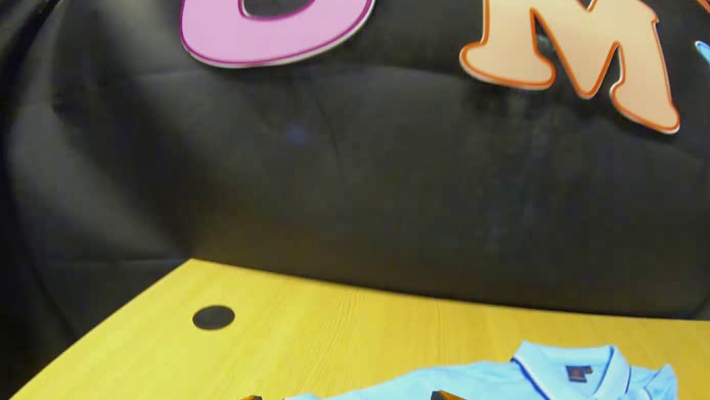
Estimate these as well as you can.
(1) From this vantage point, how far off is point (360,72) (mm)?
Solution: 342
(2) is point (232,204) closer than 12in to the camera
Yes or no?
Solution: no
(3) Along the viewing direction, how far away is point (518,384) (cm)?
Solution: 23.8
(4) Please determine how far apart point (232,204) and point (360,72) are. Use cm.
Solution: 24.9
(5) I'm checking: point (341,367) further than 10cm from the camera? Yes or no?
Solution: yes
